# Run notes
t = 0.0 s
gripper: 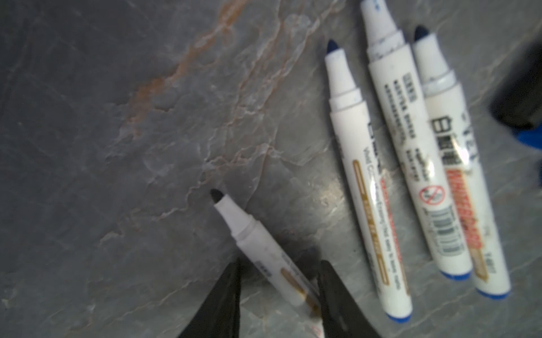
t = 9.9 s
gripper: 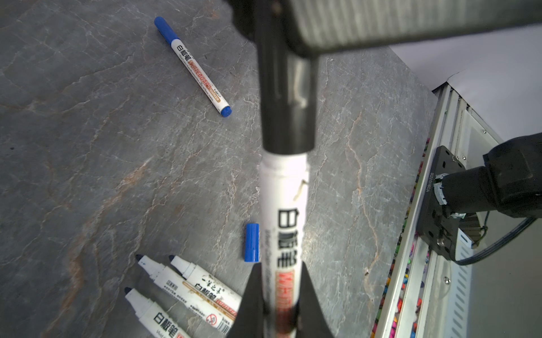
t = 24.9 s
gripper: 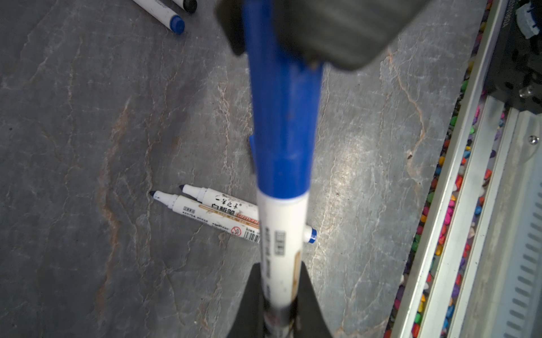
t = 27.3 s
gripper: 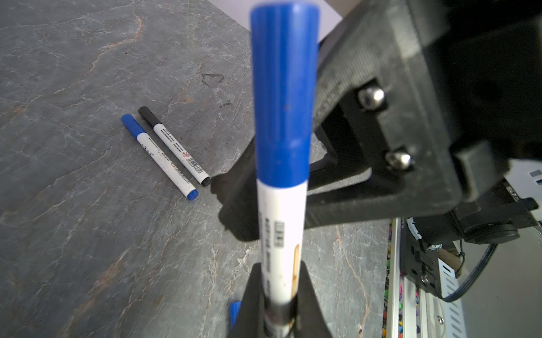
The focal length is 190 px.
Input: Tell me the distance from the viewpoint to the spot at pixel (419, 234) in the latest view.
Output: 33.3 cm
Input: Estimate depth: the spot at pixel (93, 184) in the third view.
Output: 16.5 cm
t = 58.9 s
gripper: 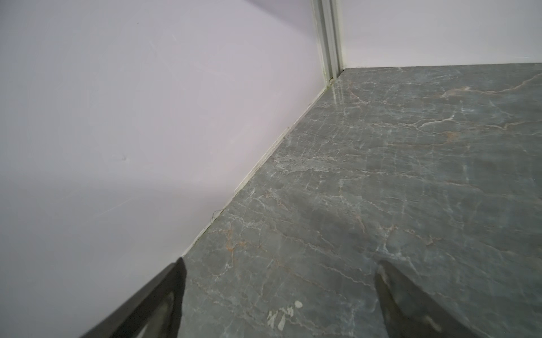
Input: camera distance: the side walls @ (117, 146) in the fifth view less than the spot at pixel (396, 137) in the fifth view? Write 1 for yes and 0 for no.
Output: 1
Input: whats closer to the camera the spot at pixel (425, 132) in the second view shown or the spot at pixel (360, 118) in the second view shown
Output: the spot at pixel (360, 118) in the second view shown
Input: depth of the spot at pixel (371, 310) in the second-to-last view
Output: 24.9 cm
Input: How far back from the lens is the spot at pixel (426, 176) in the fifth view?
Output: 21.4 cm
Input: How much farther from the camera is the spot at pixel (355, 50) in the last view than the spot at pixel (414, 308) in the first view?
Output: 30.6 cm
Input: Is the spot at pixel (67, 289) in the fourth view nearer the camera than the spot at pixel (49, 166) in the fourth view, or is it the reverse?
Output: the spot at pixel (67, 289) in the fourth view
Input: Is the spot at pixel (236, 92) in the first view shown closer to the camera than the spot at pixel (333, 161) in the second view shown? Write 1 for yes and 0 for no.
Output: 1
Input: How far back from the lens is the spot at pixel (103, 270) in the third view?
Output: 16.0 cm
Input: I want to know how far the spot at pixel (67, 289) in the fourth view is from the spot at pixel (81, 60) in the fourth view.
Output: 28.5 cm
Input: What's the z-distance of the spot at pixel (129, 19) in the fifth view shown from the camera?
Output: 19.9 cm
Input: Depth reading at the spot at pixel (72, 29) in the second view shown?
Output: 20.0 cm
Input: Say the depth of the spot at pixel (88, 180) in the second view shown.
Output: 16.7 cm
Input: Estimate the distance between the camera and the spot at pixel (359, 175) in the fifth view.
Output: 24.6 cm
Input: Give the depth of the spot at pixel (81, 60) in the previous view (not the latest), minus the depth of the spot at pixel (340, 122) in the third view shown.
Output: 8.5 cm
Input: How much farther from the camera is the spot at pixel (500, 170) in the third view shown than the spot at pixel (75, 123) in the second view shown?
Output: 3.0 cm
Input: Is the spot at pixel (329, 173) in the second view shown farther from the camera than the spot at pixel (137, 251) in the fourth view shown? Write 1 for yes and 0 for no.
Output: 1
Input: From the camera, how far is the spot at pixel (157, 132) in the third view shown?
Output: 17.3 cm
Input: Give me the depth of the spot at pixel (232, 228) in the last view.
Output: 27.0 cm
